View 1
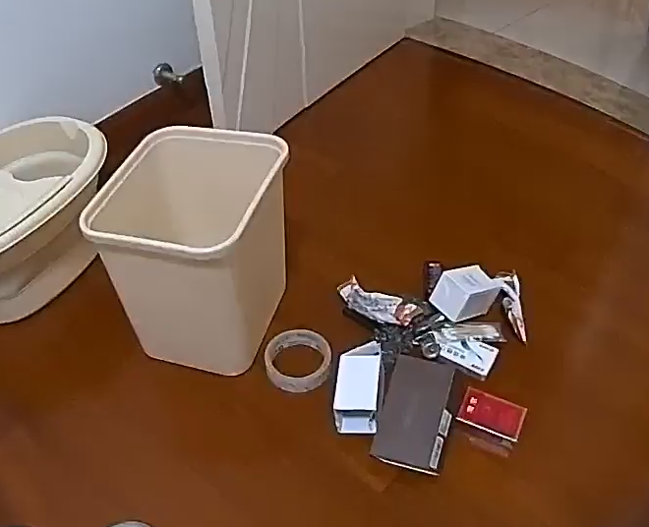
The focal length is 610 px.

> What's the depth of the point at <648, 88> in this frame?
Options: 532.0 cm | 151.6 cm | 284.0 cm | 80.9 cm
151.6 cm
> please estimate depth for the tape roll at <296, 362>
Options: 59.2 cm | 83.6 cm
83.6 cm
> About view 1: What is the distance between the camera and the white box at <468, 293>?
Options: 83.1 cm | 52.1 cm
83.1 cm
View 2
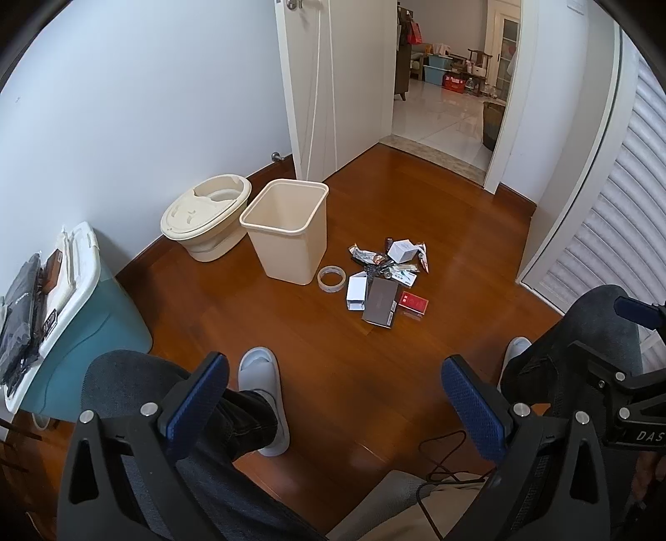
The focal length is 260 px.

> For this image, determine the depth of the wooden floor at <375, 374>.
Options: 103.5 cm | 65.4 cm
65.4 cm
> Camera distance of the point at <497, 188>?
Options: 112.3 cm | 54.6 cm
112.3 cm
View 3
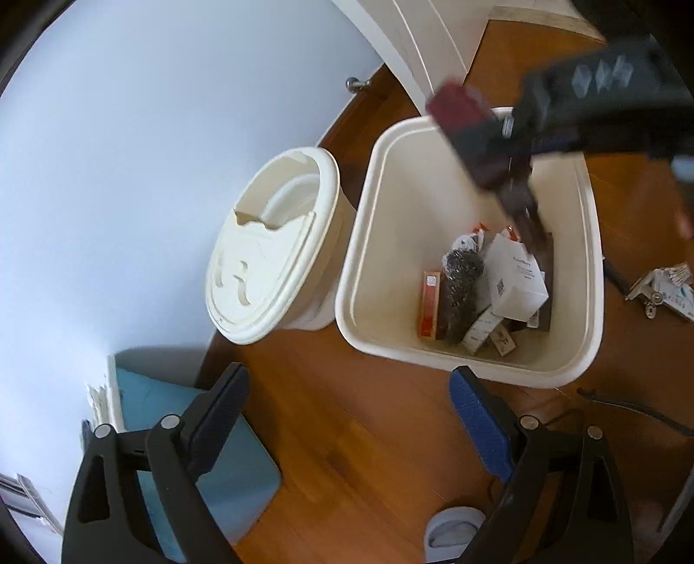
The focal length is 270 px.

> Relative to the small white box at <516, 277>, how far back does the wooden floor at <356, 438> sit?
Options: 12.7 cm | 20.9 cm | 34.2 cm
20.9 cm
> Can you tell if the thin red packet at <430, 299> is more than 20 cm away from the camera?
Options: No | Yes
Yes
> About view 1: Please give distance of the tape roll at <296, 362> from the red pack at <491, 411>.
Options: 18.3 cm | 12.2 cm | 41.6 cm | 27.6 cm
27.6 cm
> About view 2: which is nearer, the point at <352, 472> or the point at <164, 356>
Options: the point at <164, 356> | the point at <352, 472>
the point at <352, 472>
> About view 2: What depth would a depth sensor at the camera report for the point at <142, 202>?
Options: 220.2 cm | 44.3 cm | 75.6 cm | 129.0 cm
75.6 cm
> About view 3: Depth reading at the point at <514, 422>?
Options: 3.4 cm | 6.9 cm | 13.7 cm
6.9 cm
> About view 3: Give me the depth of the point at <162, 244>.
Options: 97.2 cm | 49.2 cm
49.2 cm
